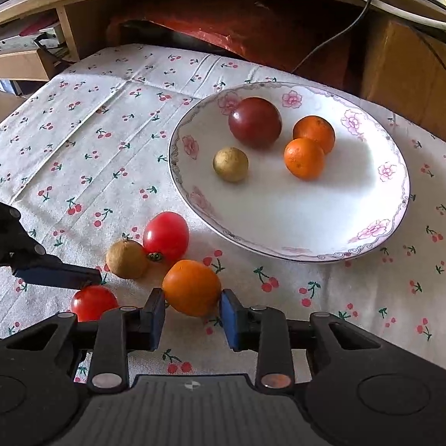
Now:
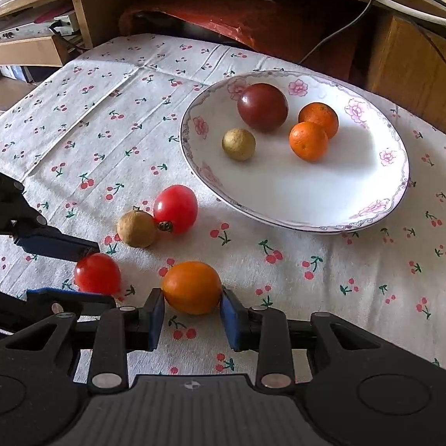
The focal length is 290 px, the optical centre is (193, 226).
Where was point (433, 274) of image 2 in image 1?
[434, 293]
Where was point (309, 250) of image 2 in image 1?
[306, 276]
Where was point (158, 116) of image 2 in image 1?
[146, 134]
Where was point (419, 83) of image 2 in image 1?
[417, 89]
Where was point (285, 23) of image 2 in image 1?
[276, 30]
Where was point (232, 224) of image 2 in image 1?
[225, 252]
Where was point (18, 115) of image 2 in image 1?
[4, 134]
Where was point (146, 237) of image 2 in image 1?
[136, 269]
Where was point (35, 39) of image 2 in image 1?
[21, 53]
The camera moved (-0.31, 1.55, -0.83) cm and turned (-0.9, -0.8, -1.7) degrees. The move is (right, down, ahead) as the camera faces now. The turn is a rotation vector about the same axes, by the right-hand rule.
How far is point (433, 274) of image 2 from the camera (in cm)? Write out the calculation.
In image 1: (434, 293)
Lens distortion: too large to triangulate
Depth ≈ 15.7 cm
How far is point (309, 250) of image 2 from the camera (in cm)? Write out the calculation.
In image 1: (306, 276)
Lens distortion: too large to triangulate
Depth ≈ 18.3 cm
